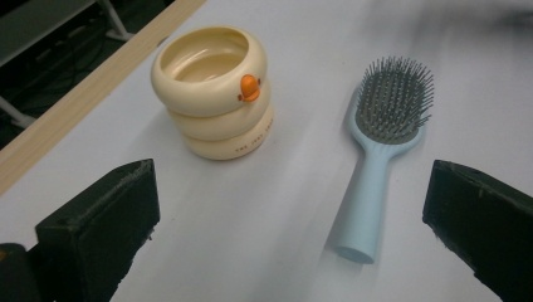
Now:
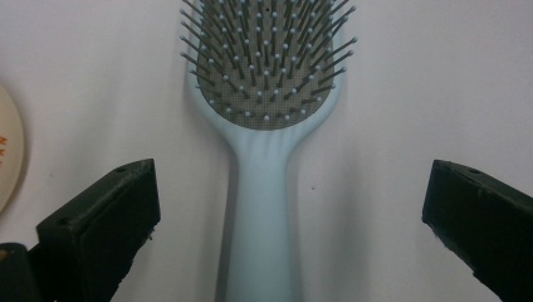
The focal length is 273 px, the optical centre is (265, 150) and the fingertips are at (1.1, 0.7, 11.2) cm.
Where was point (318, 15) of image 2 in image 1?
[416, 99]
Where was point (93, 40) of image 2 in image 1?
[304, 96]
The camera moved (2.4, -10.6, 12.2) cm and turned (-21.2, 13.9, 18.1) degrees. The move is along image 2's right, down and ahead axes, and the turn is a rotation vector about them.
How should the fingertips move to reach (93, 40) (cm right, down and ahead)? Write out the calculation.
Same point in image 1: (304, 96)
Lens distortion: small
Corrected for the turn = (304, 96) rotated by (21.2, -13.9, -18.1) degrees = (199, -23)
Parallax in x = 199 − 93 = 106 px
Pixels from centre = 199 − 265 = -66 px
Depth = (focal length × move right − pixels from centre × move ahead) / parallax = (273 × 2.4 − (-66) × 12.2) / 106 = (655.2 − (-805.2)) / 106 = 1460.4 / 106 = 13.8 cm
Right of the camera = (x − centre x) × depth / focal length = (93 − 265) × 13.8 / 273 = -8.7 cm
Down from the camera = (y − centre y) × depth / focal length = (40 − 150) × 13.8 / 273 = -5.6 cm
Offset = (right, down, depth) − fingertips = (-8.7, -5.6, 13.8) − (1.1, 0.7, 11.2) = (-9.8, -6.3, 2.6) cm
Is that point where the fingertips would close? no
